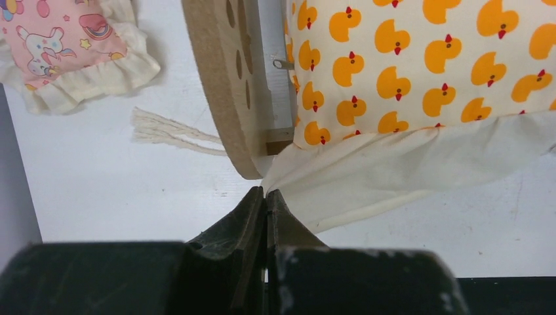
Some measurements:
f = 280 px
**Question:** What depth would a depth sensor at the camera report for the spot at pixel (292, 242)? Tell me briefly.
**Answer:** 79 mm.

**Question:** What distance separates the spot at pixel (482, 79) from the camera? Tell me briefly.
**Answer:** Depth: 220 mm.

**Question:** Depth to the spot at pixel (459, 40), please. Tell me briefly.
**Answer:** 208 mm from the camera.

